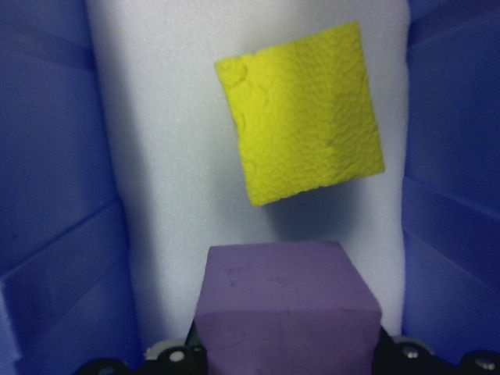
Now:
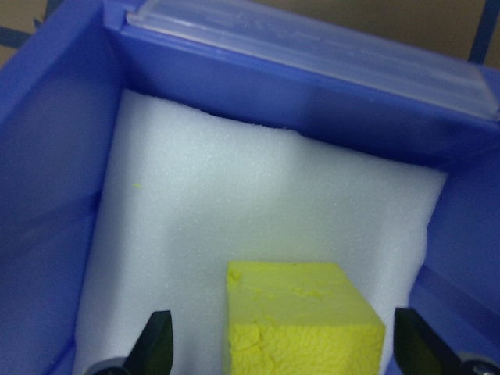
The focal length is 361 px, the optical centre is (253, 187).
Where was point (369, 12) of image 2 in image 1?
out of view
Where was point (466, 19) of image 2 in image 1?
out of view
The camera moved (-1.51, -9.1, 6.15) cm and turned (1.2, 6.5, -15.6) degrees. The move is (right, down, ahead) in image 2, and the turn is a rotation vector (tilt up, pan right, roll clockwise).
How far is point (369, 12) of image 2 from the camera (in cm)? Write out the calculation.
Match in image 1: out of view, so can't triangulate
Estimated depth ≈ 20.2 cm
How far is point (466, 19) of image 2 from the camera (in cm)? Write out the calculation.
Match in image 1: out of view, so can't triangulate
Estimated depth ≈ 20.4 cm
